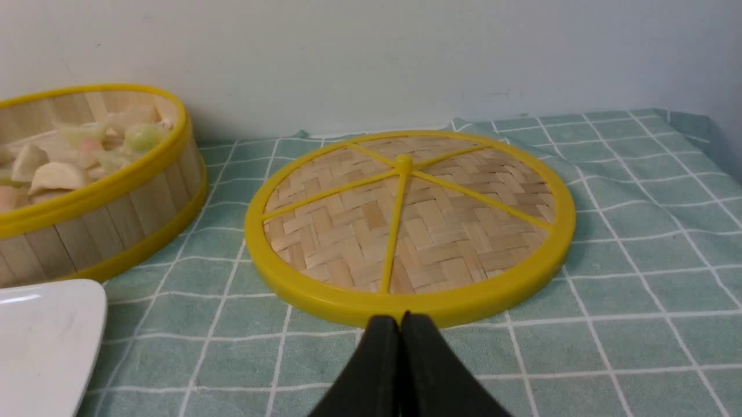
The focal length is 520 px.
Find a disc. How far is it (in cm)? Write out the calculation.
Location: (348, 231)
Edge pixels: (245, 226), (574, 230)
Size in the image = sqrt((574 - 245)^2 + (230 - 226)^2) = 329 px
Actual size: about 24.0 cm
Depth = focal length * actual size / size in the image = 520 * 24.0 / 329 = 37.9 cm
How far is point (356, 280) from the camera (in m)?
0.336
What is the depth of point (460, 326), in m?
0.320
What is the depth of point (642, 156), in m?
0.474
